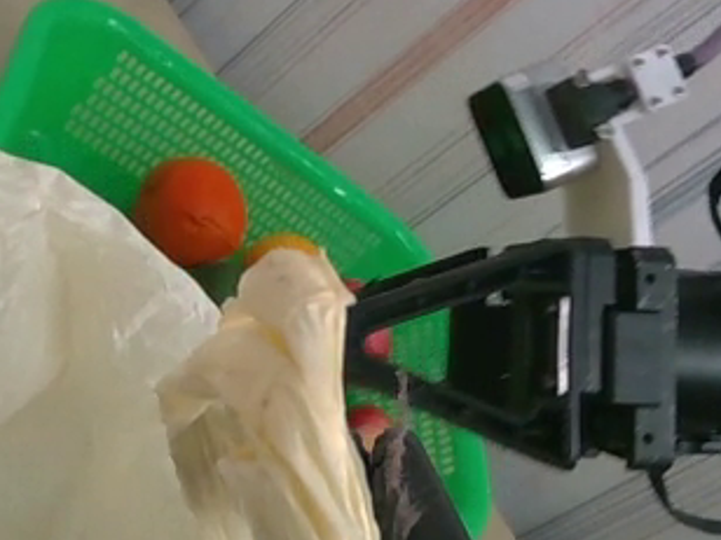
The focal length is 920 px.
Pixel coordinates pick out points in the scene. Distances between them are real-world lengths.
From point <626, 101> to point <310, 29> it is 0.59 metres.
In camera coordinates, point <143, 185> has a depth of 0.58 metres.
In camera coordinates, point <29, 22> has a depth of 0.50 metres.
The Euclidean distance from point <29, 22> to point <143, 185> measures 0.13 metres.
Between point <190, 262> and point <134, 3>, the distance is 0.32 metres.
The depth of point <644, 244> is 0.29 metres.
The distance between the lens and point <626, 101> is 0.29 metres.
